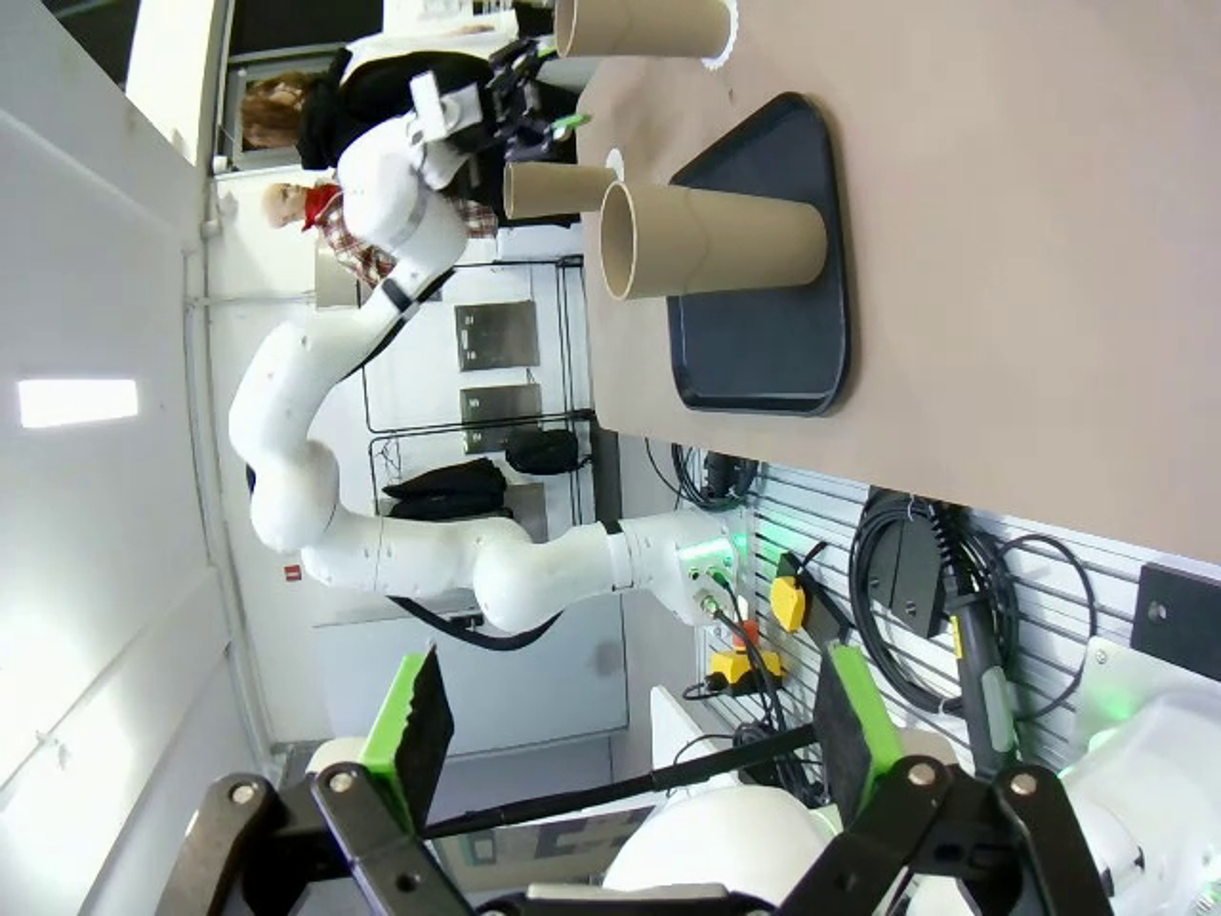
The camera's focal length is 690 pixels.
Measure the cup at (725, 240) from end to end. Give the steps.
Physical size ≈ 17.1 cm
Opposite edges: (601, 240), (825, 240)
Size in the image = 825 - 601 = 224 px
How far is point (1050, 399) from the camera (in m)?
0.312
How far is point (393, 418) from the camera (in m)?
4.244
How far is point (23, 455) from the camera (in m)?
1.798
